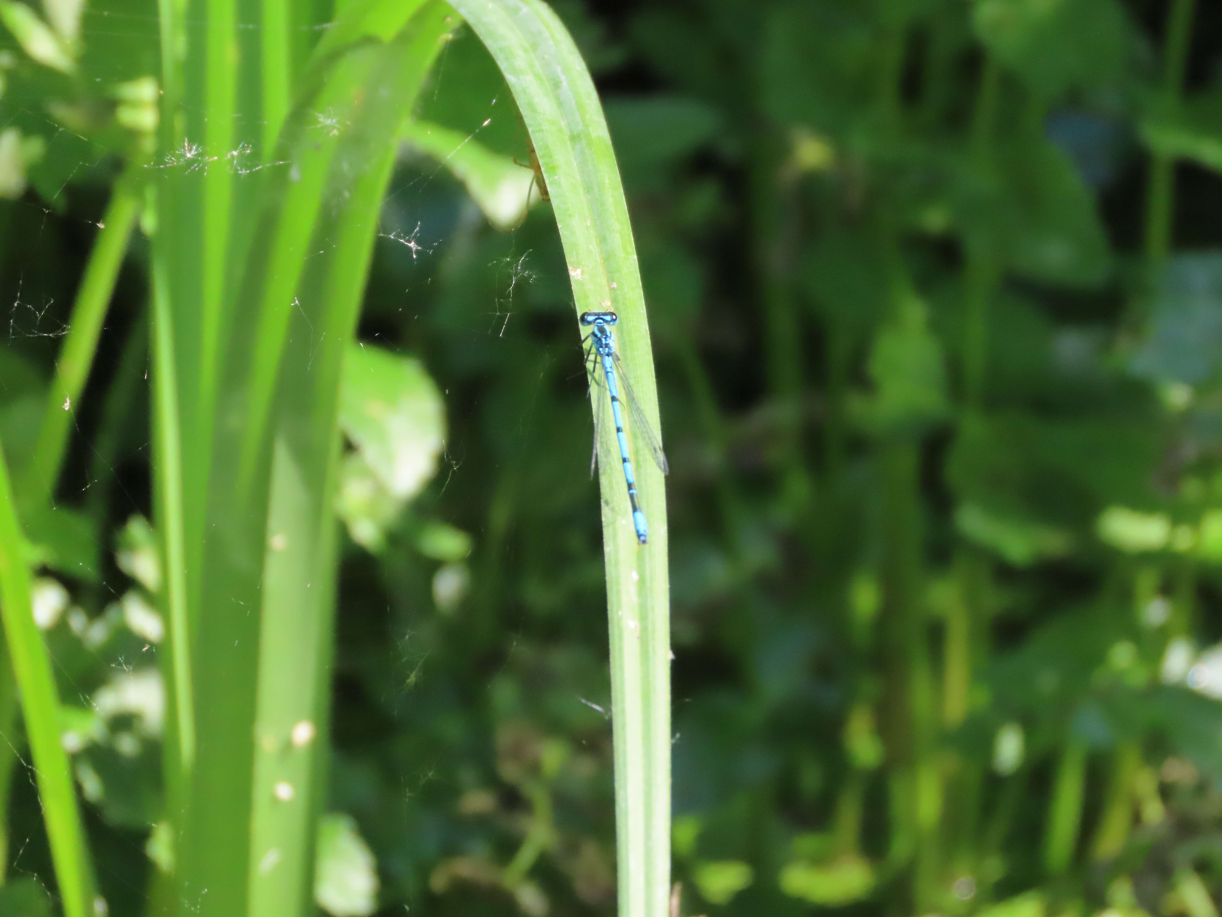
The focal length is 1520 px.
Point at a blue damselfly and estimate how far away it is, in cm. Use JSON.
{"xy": [612, 388], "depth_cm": 19.9}
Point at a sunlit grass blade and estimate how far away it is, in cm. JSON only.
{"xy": [81, 341], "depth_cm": 23.9}
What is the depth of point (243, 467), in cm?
20.3
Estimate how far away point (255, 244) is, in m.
0.198
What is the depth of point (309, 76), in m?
0.197
